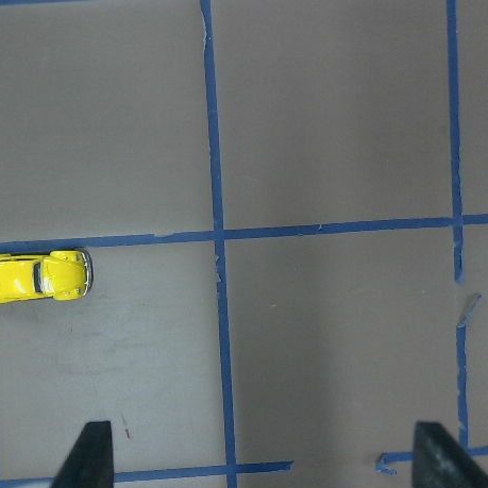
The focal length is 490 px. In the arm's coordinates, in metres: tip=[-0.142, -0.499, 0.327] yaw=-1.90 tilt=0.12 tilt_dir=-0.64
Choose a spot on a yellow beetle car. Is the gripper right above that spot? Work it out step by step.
Yellow beetle car: pixel (61, 275)
Spot straight below the gripper: (224, 313)
Offset right in the picture ≈ -0.154 m
Offset up in the picture ≈ 0.042 m
Picture right, in the arm's axes = (cos(yaw), sin(yaw)) = (cos(-1.90), sin(-1.90)) = (-0.323, -0.946)
Picture up, in the arm's axes = (-sin(yaw), cos(yaw)) = (0.946, -0.323)
Move = offset right * picture right + offset up * picture up = -0.154 * (-0.323, -0.946) + 0.042 * (0.946, -0.323) = (0.089, 0.132) m
Target = tip + move = (-0.142, -0.499) + (0.089, 0.132) = (-0.053, -0.367) m
Length of the move = sqrt(0.089^2 + 0.132^2) = 0.159 m
Lined up (within 0.02 m)? 0.159 >= 0.02, so no
